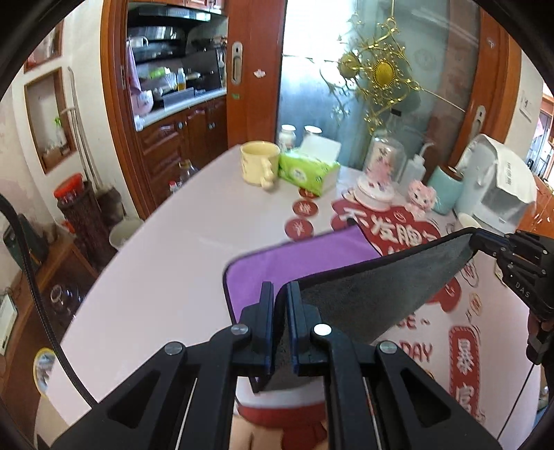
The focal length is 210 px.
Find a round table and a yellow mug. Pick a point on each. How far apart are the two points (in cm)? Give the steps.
Round table: pixel (173, 263), depth ≈ 33.8 cm
Yellow mug: pixel (260, 168), depth ≈ 46.7 cm
Gap in the image plane ≈ 24.5 cm
Depth gap = 46.7 - 33.8 = 12.9 cm
Total distance = √(gap in the image plane² + depth gap²) = √(24.5² + 12.9²) = 27.7 cm
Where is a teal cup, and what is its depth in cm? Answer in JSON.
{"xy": [447, 189], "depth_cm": 45.7}
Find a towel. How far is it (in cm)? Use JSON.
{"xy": [374, 294], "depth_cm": 13.4}
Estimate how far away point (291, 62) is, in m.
0.489
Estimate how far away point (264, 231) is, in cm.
40.9
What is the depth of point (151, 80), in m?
1.023
